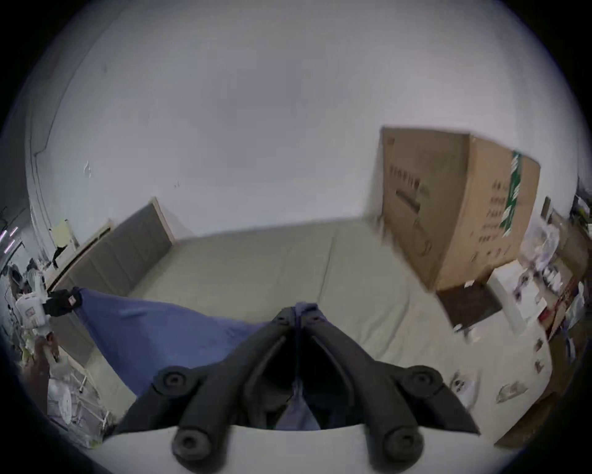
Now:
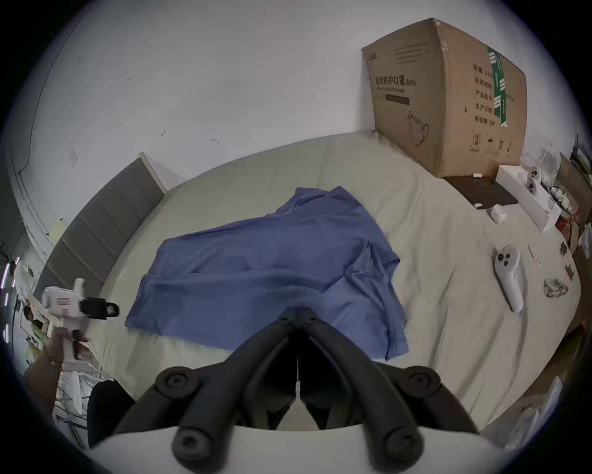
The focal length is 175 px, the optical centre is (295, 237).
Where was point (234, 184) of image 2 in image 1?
[242, 269]
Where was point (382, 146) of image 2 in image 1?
[385, 245]
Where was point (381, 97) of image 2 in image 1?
[392, 189]
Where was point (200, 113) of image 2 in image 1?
[215, 176]
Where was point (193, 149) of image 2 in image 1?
[205, 209]
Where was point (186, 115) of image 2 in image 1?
[201, 175]
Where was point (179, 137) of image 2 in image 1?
[192, 194]
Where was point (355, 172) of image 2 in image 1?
[355, 286]
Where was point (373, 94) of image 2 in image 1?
[384, 182]
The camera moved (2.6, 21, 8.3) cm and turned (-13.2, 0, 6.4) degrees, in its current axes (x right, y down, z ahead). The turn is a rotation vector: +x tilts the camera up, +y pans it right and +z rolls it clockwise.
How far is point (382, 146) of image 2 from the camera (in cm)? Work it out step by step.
Same point in image 1: (385, 245)
Lens distortion: too large to triangulate
Estimated depth ≈ 61.1 cm
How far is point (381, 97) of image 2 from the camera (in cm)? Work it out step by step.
Same point in image 1: (392, 189)
Lens distortion: too large to triangulate
Estimated depth ≈ 58.8 cm
